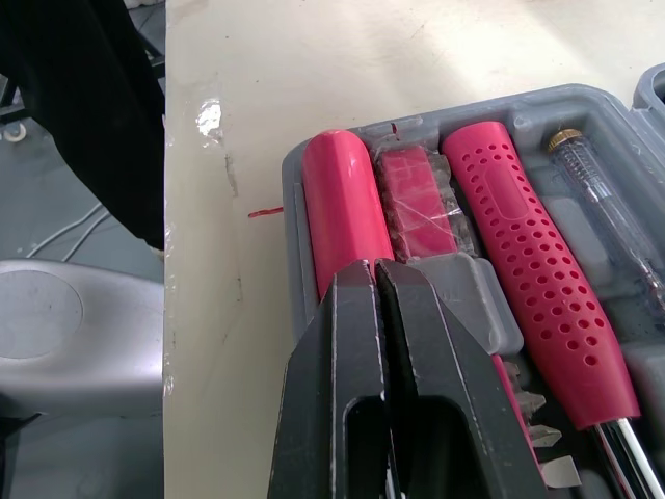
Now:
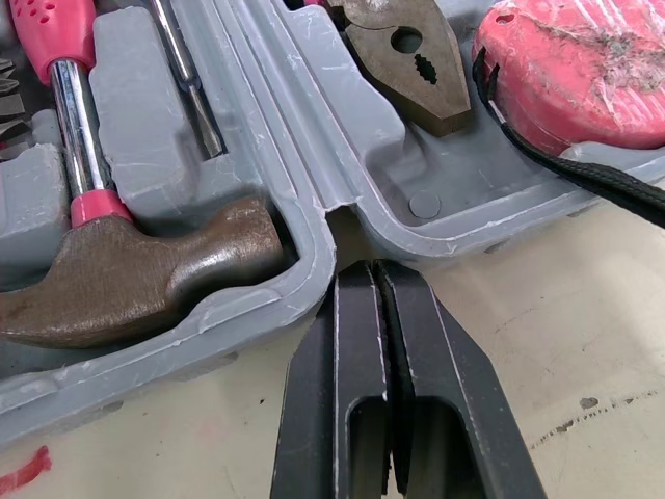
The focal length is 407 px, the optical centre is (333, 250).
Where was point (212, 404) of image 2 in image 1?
out of view
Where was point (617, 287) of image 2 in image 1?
out of view
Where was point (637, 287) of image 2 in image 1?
out of view
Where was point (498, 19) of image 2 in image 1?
out of view
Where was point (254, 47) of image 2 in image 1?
out of view
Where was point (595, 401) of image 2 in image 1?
out of view
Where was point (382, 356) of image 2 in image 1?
on the gripper
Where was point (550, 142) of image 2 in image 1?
out of view
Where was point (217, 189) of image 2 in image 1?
out of view
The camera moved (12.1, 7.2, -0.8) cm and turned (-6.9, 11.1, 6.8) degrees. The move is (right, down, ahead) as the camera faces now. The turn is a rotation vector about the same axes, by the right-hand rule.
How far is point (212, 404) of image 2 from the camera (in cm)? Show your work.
In image 1: out of view, so can't triangulate
Estimated depth ≈ 9.4 cm
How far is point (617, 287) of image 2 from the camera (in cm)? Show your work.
In image 1: out of view, so can't triangulate
Estimated depth ≈ 10.3 cm
